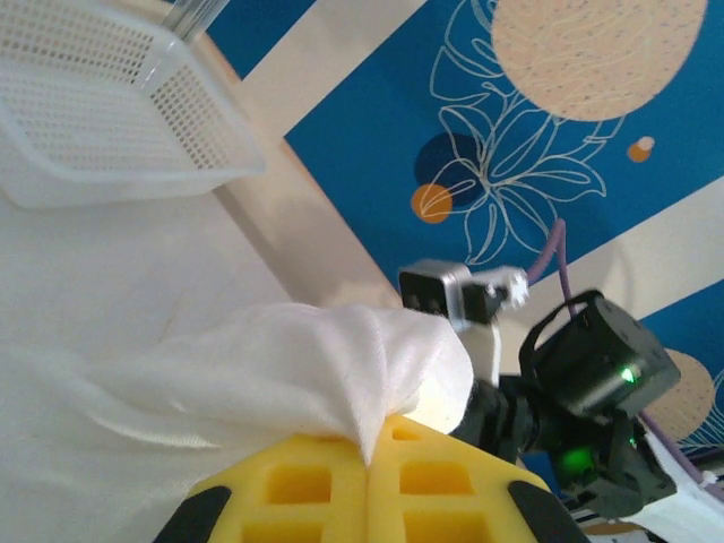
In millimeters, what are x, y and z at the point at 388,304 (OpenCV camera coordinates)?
(43, 57, 743)

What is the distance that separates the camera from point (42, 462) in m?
0.34

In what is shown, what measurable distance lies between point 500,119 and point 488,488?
0.63 meters

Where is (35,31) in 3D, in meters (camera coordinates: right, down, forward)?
(-0.379, -0.278, 0.512)

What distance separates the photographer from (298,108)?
27.35 inches

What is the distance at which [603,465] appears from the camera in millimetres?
279

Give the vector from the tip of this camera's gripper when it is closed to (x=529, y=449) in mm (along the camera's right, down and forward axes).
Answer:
(106, 80, 190)

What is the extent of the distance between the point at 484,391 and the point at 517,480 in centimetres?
17.6

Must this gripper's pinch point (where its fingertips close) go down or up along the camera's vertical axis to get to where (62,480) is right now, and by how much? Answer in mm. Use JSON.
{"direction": "down", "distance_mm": 127}

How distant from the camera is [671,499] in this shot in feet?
1.03

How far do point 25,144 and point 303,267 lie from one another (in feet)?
1.50

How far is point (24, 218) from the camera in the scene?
1.432 feet

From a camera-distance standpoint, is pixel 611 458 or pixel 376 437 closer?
pixel 376 437

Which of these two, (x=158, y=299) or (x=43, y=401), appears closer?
(x=43, y=401)

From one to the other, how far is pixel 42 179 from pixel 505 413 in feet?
1.36

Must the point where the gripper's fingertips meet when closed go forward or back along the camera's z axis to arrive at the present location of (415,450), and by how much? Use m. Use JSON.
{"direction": "back", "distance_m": 0.020}

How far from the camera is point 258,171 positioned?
642 mm

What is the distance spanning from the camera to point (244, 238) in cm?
70.4

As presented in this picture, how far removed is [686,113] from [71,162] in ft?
2.45

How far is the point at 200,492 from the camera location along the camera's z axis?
6.2 cm

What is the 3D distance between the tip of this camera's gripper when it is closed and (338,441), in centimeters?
1.8

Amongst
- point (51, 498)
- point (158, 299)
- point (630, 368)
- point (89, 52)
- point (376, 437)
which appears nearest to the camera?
point (376, 437)

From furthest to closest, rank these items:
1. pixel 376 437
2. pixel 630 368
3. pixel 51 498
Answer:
pixel 51 498 > pixel 630 368 > pixel 376 437

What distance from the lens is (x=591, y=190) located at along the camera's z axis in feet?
1.99

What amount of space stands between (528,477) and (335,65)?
0.69 m

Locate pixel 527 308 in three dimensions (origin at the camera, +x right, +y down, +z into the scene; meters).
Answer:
(0.252, 0.057, 0.677)

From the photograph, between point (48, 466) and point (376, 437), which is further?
point (48, 466)
